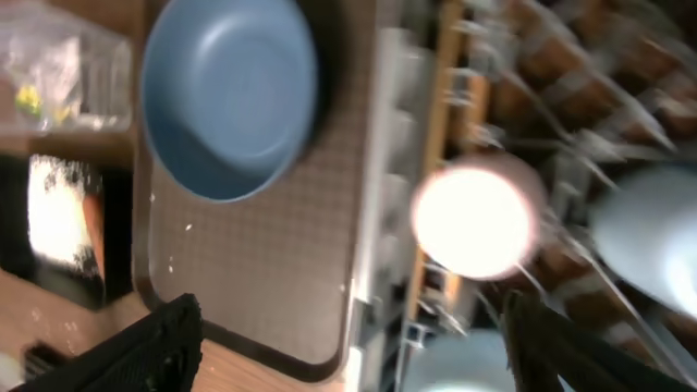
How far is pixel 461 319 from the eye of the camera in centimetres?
19.7

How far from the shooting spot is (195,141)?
0.377 metres

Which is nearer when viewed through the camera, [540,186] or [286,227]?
[540,186]

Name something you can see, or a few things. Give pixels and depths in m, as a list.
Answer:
- serving tray [261,271]: 0.369 m

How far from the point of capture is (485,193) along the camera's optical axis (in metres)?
0.170

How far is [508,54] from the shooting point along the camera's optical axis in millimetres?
247

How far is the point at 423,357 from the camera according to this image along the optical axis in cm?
23.8

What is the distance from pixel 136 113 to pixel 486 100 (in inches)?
15.73

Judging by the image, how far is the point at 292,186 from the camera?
13.61 inches

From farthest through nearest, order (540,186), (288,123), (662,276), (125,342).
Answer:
(288,123) → (540,186) → (662,276) → (125,342)

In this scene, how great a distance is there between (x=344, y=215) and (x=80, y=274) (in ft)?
1.447

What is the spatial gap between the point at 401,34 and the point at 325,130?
14.2 centimetres

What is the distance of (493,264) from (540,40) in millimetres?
167

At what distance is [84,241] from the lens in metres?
0.499

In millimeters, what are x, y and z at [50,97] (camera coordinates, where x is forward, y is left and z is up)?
(396, 333, 110)

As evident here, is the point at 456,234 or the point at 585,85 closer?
the point at 456,234

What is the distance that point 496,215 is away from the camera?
0.168 meters

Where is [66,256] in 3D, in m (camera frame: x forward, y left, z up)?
(0.523, 0.416, -0.093)
